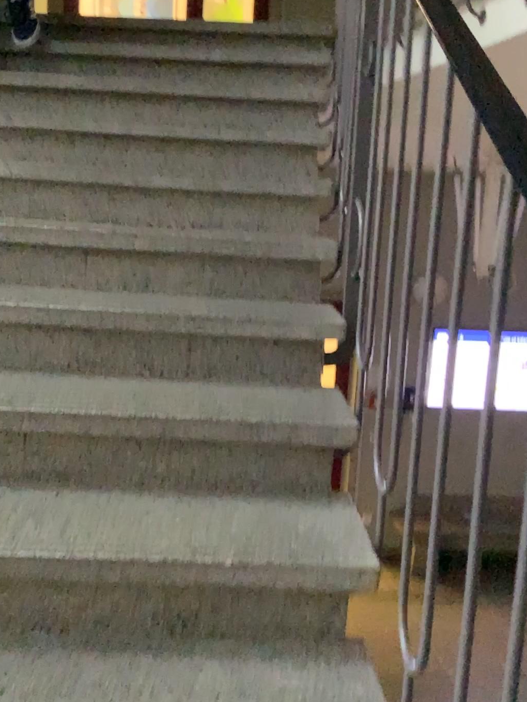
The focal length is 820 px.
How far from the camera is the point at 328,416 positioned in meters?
1.75

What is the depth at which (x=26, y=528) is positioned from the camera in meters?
1.41

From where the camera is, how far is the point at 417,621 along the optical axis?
1146 mm

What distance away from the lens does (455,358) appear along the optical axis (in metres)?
1.04

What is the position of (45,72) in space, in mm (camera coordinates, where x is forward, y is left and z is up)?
(3024, 803, 1027)

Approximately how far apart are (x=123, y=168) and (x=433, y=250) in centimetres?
158

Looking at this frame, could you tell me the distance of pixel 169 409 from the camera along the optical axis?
1721 millimetres

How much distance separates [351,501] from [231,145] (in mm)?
1465

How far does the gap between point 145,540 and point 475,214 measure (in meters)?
0.80

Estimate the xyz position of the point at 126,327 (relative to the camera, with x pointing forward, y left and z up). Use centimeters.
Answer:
(185, 31, 5)

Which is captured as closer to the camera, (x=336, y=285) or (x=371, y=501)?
(x=371, y=501)

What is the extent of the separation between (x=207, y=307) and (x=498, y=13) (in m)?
1.41

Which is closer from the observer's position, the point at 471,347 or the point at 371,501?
the point at 471,347

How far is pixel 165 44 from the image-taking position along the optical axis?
3.28 m

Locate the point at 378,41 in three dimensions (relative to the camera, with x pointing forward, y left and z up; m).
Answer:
(1.63, -0.23, 0.61)

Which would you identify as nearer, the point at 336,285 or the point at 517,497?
the point at 517,497

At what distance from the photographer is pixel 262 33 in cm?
339

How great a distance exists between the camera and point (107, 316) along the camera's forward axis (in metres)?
1.85

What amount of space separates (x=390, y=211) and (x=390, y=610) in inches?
27.8

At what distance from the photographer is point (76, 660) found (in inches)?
51.0

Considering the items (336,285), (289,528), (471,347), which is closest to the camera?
(471,347)

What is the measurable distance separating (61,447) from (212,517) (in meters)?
0.35

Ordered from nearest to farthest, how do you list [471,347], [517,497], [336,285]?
[517,497] < [471,347] < [336,285]
